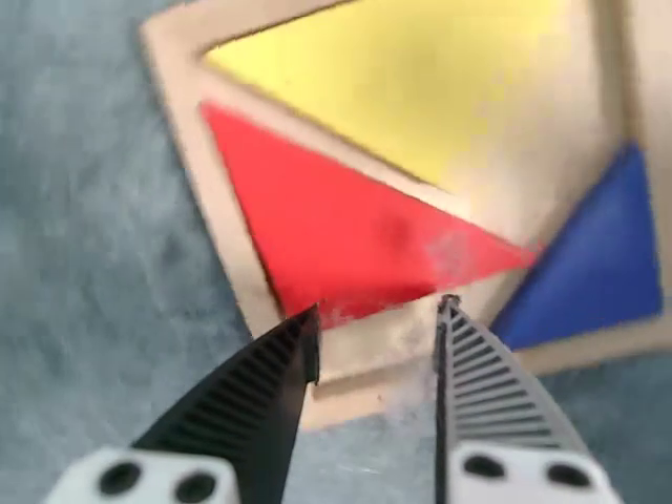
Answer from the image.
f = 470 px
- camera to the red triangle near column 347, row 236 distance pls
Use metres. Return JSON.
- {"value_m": 0.135}
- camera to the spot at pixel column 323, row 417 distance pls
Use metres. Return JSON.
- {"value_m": 0.151}
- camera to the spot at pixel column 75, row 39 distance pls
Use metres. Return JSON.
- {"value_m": 0.128}
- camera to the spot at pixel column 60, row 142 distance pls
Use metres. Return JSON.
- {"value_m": 0.135}
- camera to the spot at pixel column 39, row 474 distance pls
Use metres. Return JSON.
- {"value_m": 0.169}
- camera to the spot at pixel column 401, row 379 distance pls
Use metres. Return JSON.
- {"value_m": 0.149}
